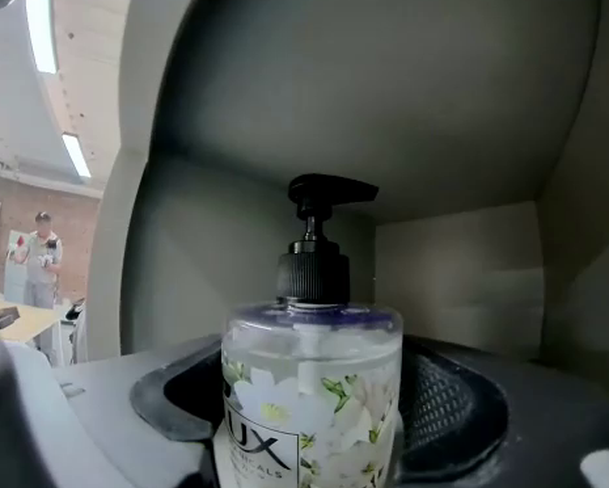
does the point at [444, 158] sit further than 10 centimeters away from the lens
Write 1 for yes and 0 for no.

1

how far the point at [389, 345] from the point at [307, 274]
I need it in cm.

They're about 5 centimeters apart.

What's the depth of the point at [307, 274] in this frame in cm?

It's about 8 centimeters away.

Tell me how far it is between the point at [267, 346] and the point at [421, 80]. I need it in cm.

It comes to 14 centimeters.

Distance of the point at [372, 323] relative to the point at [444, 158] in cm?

I get 15 centimeters.

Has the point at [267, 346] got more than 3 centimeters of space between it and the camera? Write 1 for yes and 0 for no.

1

